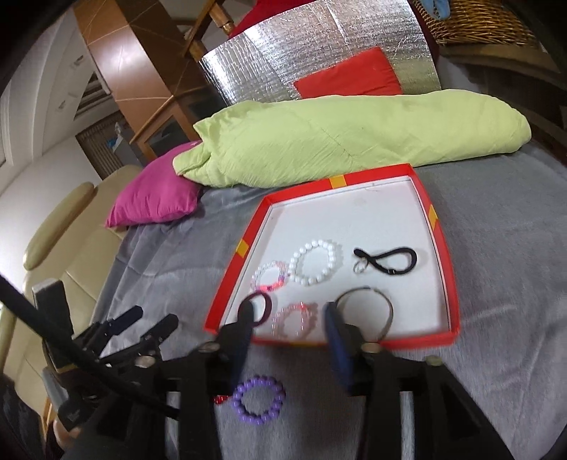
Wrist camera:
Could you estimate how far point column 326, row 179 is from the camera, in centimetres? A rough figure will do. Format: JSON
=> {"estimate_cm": 34}
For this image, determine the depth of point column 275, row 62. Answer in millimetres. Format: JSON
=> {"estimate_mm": 687}
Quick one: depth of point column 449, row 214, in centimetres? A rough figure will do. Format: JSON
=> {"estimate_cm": 22}
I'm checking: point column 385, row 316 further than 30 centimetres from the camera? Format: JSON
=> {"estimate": false}
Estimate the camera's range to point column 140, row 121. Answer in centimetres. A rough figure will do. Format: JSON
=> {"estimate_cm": 79}
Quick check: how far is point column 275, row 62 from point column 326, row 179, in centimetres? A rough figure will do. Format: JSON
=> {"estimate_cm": 79}
